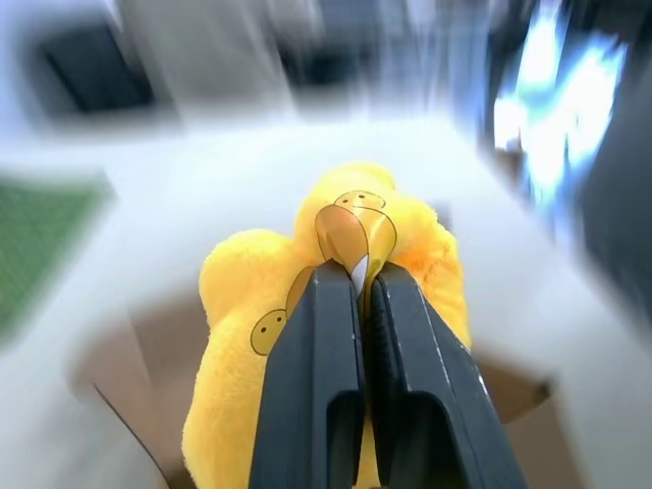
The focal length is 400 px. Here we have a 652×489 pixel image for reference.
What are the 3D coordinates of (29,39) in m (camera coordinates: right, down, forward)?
(-0.632, -0.442, 0.848)

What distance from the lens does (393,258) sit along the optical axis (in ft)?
0.318

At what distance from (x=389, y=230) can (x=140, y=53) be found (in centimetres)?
97.6

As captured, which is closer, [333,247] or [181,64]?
[333,247]

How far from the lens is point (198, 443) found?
89mm

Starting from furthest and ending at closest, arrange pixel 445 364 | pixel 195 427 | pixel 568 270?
pixel 568 270 > pixel 195 427 > pixel 445 364

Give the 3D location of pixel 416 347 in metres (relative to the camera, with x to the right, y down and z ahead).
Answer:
(0.014, 0.016, 0.064)

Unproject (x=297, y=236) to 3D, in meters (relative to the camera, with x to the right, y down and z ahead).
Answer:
(-0.008, -0.003, 0.118)

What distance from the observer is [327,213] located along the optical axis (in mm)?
102

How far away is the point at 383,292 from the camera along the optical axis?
0.076 metres

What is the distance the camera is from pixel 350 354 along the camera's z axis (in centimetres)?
6.2

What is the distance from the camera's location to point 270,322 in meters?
0.103

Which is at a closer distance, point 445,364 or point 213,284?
point 445,364

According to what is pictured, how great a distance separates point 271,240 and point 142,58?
3.071 feet

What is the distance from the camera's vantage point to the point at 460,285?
11.9 centimetres

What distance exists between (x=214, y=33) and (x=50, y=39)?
368mm

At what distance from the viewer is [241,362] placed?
0.096 meters

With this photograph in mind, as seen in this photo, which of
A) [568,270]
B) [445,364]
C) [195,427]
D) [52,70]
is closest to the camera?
[445,364]

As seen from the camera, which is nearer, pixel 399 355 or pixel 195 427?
pixel 399 355

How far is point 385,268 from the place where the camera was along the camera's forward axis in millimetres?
89

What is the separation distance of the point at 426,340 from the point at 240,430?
4.7 centimetres

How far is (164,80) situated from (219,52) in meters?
0.139
